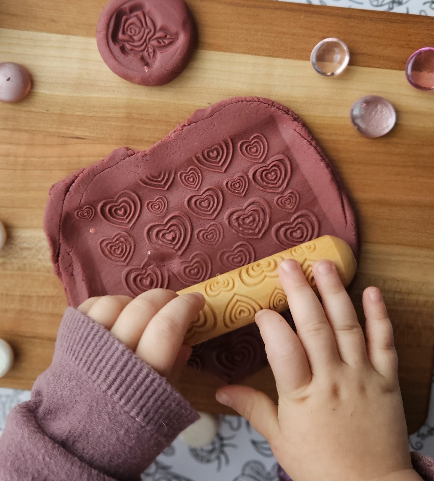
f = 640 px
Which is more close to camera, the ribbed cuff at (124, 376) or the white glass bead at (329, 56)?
The ribbed cuff.

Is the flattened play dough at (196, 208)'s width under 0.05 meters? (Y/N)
N.

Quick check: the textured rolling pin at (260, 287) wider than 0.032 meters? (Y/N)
N.

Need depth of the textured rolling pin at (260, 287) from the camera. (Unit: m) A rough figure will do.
0.26 meters.

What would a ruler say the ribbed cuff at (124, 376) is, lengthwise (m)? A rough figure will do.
0.06 meters.

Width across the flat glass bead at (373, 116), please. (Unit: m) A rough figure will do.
0.02 meters.

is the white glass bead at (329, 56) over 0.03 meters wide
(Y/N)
N.

